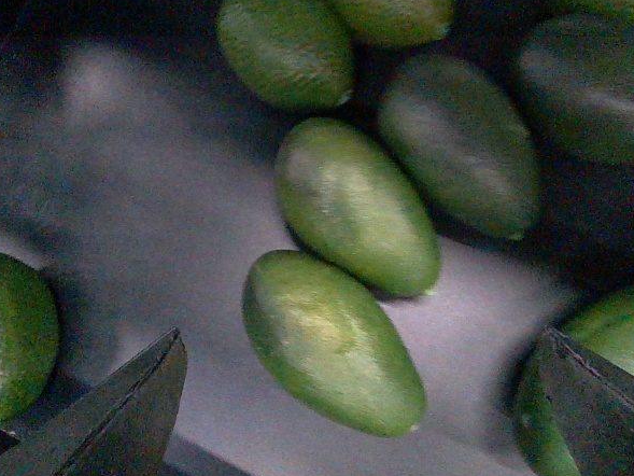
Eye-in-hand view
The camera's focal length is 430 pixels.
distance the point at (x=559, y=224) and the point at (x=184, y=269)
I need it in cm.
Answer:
They're about 18.3 cm apart.
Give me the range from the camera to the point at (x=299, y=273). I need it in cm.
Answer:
Roughly 16.8 cm from the viewpoint.
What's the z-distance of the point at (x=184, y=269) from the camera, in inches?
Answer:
Its depth is about 8.8 in.
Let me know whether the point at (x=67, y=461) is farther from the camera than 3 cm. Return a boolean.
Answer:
true
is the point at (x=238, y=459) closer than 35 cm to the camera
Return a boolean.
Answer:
true
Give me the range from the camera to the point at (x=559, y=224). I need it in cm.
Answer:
Roughly 19.4 cm from the viewpoint.
